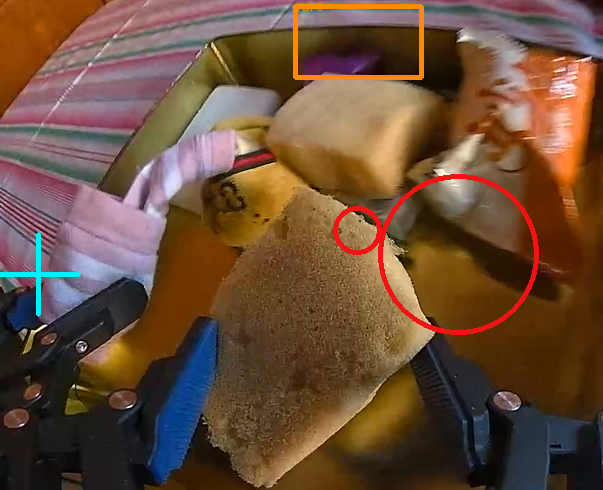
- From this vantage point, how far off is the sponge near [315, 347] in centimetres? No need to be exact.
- Roughly 10 cm from the viewpoint.
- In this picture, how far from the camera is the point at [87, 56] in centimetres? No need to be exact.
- About 48 cm.
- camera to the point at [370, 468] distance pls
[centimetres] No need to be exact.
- Roughly 15 cm.
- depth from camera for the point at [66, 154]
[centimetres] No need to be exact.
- 35 cm, roughly.
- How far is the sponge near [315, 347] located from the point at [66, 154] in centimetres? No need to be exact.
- The distance is about 38 cm.
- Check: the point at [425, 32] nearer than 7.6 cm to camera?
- no
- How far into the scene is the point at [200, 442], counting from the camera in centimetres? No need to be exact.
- Depth: 18 cm.
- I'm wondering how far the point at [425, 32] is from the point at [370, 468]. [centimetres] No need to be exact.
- The distance is about 23 cm.
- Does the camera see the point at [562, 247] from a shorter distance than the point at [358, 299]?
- no
